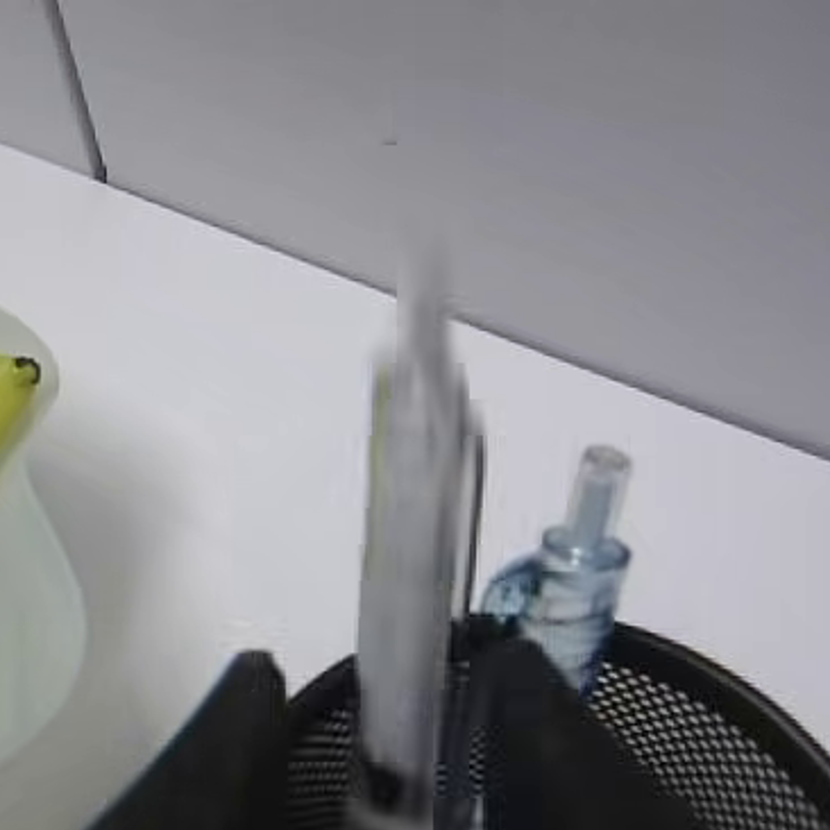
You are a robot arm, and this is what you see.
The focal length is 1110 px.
Operator: Is the pen holder at (692, 726) to the gripper's left or to its right?
Robot: right
Operator: Say the depth of the pen holder at (692, 726). Report lengths in m. No need to be exact. Digits only.
Robot: 0.14
